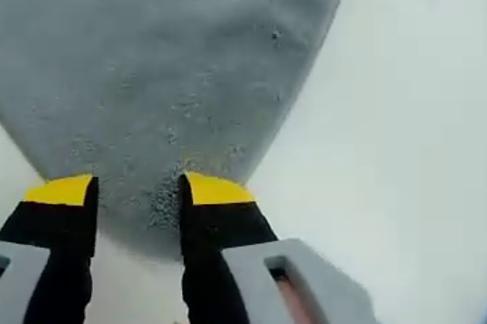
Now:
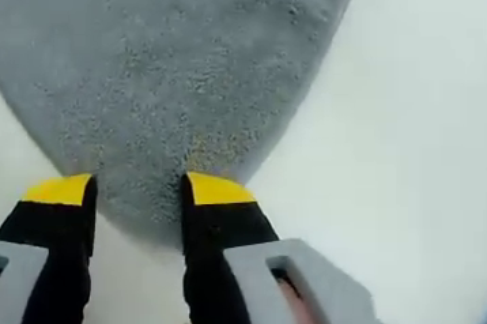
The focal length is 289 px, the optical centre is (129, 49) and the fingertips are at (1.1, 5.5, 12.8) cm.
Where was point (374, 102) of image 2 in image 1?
[357, 117]
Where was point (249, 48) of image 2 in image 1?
[234, 71]
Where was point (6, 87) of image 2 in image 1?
out of view
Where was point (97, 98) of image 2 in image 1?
[89, 120]
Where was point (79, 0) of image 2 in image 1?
[70, 25]
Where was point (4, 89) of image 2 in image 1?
out of view
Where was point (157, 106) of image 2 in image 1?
[147, 127]
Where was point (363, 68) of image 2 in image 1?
[346, 85]
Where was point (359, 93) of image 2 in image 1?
[342, 109]
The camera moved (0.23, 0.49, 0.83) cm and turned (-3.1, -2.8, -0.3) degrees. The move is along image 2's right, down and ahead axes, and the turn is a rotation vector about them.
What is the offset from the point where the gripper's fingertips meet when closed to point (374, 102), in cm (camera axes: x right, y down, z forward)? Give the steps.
In image 1: (357, 117)
Lens distortion: too large to triangulate
Estimated depth ≈ 13.3 cm
Right of the camera ≈ 15.8 cm
Down from the camera ≈ 3.4 cm
From the fingertips = (right, down, depth) − fingertips = (15.8, 3.4, 13.3) − (1.1, 5.5, 12.8) = (14.7, -2.1, 0.5) cm
Between the fingers? no
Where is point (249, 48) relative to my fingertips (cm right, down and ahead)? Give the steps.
In image 1: (234, 71)
Lens distortion: small
Corrected for the turn = (234, 71) rotated by (3.1, 2.8, 0.3) degrees = (250, 56)
Parallax in y = 56 − 48 = 8 px, too small to triangulate
Estimated depth ≈ 15.3 cm
Right of the camera ≈ 6.8 cm
Down from the camera ≈ -0.1 cm
From the fingertips = (right, down, depth) − fingertips = (6.8, -0.1, 15.3) − (1.1, 5.5, 12.8) = (5.7, -5.6, 2.5) cm
Between the fingers? no
